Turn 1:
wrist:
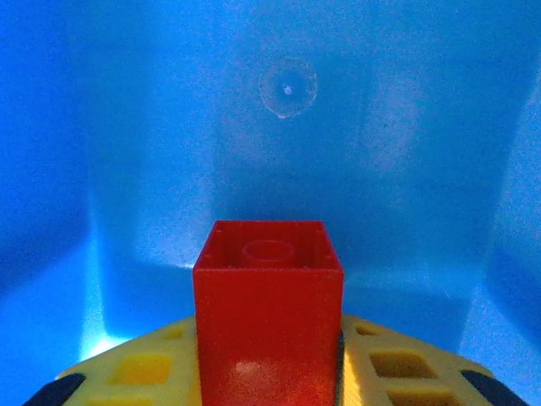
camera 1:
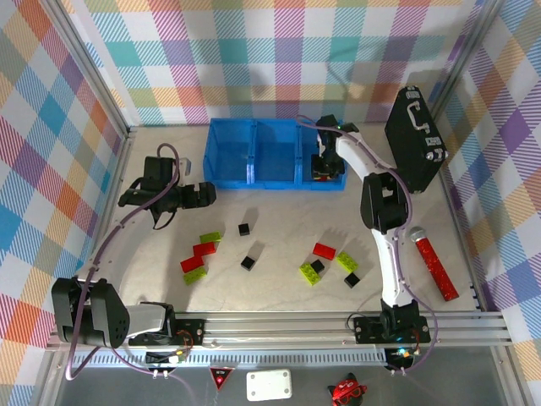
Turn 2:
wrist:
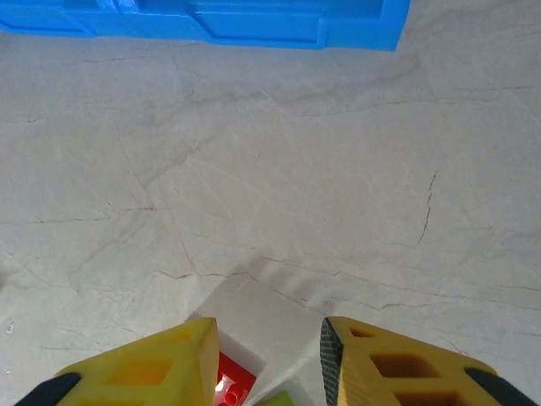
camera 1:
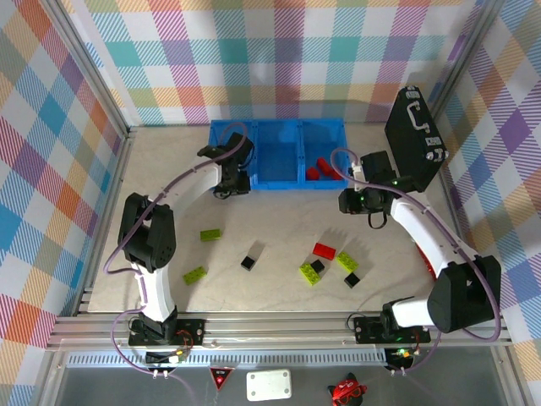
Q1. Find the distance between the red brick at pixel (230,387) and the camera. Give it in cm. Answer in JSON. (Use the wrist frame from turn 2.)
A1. {"answer_cm": 21.6}

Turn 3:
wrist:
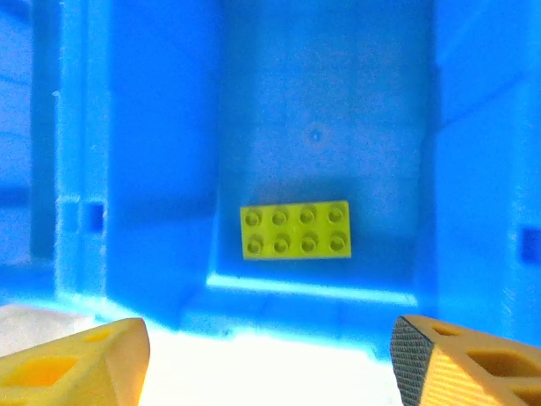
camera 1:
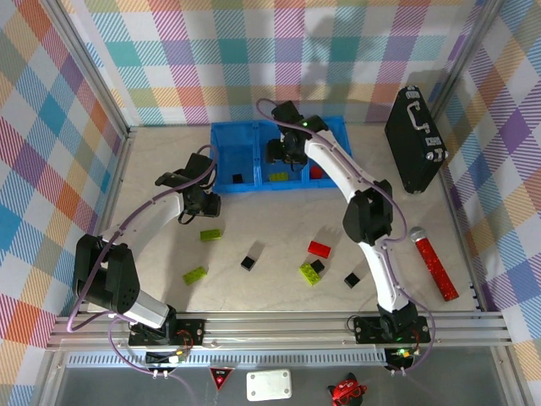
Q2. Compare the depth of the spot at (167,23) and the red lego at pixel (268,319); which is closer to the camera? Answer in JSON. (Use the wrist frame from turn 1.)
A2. {"answer": "red lego at pixel (268,319)"}

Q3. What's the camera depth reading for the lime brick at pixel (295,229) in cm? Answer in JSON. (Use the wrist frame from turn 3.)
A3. {"answer_cm": 20.6}

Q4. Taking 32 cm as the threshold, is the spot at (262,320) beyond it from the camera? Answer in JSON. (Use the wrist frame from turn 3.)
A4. {"answer": false}

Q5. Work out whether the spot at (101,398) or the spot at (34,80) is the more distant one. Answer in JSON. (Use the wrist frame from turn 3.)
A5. {"answer": "spot at (34,80)"}

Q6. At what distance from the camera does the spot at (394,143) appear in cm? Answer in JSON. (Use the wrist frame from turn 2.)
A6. {"answer_cm": 21.7}

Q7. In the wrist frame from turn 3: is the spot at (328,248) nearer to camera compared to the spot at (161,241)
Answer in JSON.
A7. {"answer": false}

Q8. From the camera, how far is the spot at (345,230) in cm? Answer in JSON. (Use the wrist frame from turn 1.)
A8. {"answer_cm": 10.5}

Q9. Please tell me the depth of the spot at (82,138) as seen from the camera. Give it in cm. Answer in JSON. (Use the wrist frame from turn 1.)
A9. {"answer_cm": 10.6}

